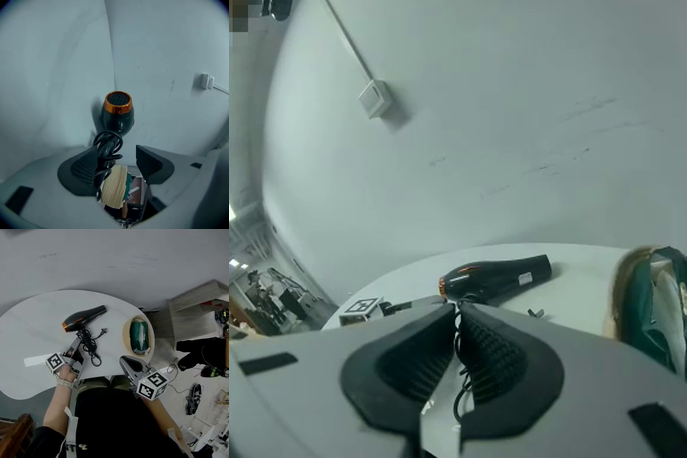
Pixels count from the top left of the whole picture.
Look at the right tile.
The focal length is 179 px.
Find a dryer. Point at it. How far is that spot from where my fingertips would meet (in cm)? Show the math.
Where the fingertips would meet: at (450, 304), depth ≈ 10.7 cm
Dryer: at (497, 276), depth ≈ 35.1 cm
Ahead = object depth - fingertip depth = 35.1 - 10.7 = 24.4 cm
Right of the fingertips ≈ 8.0 cm
Down from the fingertips ≈ 6.1 cm
Total distance = √(ahead² + right² + down²) = √(24.4² + 8.0² + 6.1²) = 26.4 cm
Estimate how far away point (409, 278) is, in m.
0.677
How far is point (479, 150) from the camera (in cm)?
44.9
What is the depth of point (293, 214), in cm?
139.1
